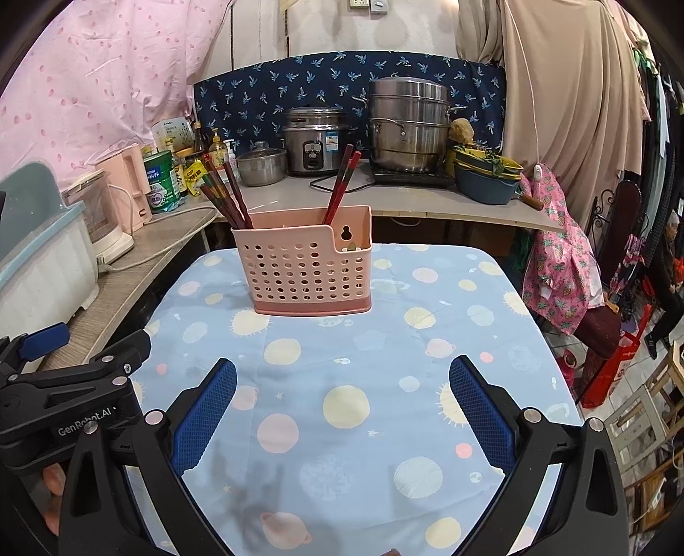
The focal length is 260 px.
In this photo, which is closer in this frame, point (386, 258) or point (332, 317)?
point (332, 317)

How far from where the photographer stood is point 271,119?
1001mm

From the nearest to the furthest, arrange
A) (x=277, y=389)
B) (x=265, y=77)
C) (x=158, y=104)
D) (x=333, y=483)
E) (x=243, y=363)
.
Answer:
(x=333, y=483) < (x=277, y=389) < (x=243, y=363) < (x=158, y=104) < (x=265, y=77)

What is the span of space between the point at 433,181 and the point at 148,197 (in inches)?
37.67

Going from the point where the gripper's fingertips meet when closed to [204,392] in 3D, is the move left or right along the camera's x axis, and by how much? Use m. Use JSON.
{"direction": "left", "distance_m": 0.052}

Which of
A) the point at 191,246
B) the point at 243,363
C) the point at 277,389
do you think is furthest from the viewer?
the point at 191,246

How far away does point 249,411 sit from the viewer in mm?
271

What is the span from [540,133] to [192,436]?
1.357 metres

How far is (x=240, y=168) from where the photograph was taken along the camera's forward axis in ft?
2.702

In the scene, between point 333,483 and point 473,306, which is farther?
point 473,306

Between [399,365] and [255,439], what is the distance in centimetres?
19.5

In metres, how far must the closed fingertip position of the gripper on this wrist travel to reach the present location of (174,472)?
0.096

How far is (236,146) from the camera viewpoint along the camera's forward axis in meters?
1.096

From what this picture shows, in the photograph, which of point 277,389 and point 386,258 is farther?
point 386,258

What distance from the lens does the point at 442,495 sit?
0.185m

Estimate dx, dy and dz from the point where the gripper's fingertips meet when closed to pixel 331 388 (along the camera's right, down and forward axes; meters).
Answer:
(-0.016, 0.083, 0.166)

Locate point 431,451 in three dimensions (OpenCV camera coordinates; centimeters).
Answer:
(9.1, 17.0, 22.5)

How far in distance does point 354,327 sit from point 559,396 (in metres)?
0.316

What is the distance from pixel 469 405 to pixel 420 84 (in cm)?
84.2

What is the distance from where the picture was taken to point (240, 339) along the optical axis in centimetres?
36.0

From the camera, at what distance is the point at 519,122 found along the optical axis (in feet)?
2.537

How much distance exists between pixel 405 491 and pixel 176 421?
231 mm

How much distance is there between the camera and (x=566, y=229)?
700 millimetres

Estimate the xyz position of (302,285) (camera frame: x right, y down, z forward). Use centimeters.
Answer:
(-5.8, -0.3, 36.8)

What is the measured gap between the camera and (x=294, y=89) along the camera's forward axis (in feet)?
2.933

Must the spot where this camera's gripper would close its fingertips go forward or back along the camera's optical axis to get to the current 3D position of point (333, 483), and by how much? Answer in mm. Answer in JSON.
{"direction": "forward", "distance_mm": 78}

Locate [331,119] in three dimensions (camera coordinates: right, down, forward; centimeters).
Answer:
(-4.3, -58.4, 78.7)
